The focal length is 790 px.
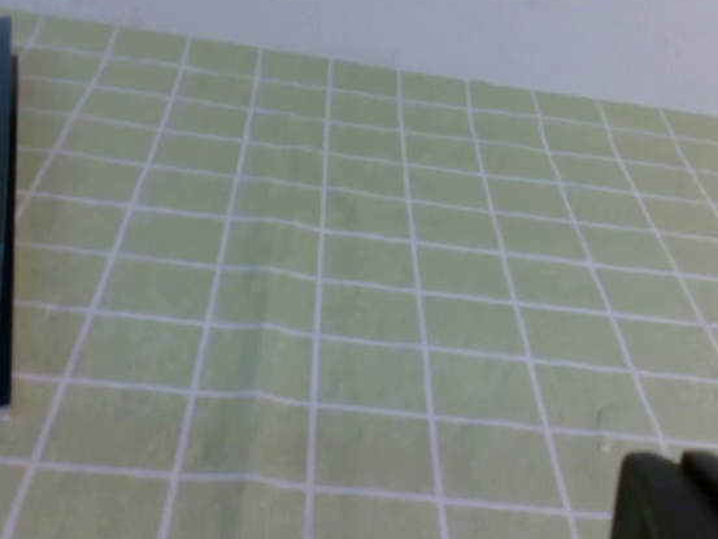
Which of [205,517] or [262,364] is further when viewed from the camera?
[262,364]

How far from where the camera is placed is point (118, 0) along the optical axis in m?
0.544

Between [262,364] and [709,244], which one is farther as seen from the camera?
[709,244]

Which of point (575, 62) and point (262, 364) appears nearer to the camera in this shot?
point (262, 364)

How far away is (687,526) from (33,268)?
323 mm

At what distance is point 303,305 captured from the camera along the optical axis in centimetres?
36.4

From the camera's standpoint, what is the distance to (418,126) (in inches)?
20.37

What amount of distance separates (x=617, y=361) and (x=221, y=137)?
25.5 cm

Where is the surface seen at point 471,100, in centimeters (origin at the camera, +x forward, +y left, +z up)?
(55.9, -7.9, 11.8)

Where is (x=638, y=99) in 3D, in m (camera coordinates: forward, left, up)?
(0.595, -0.207, 0.126)

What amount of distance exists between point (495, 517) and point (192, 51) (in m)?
0.384

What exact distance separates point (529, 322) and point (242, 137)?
0.205 meters

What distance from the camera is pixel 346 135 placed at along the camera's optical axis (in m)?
0.493

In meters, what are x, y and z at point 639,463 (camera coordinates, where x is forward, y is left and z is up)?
(0.109, -0.039, -0.027)

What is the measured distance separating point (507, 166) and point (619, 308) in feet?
0.434

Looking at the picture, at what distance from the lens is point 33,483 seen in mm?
271

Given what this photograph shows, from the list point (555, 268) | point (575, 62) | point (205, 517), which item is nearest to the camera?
point (205, 517)

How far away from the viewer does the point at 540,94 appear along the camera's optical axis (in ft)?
1.917

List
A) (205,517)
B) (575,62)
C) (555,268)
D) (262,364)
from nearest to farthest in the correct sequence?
(205,517), (262,364), (555,268), (575,62)

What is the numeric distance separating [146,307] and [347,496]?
127 millimetres

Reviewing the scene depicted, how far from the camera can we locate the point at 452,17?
0.555 m

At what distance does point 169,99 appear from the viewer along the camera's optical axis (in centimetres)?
49.0

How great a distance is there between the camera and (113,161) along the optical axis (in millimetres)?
429
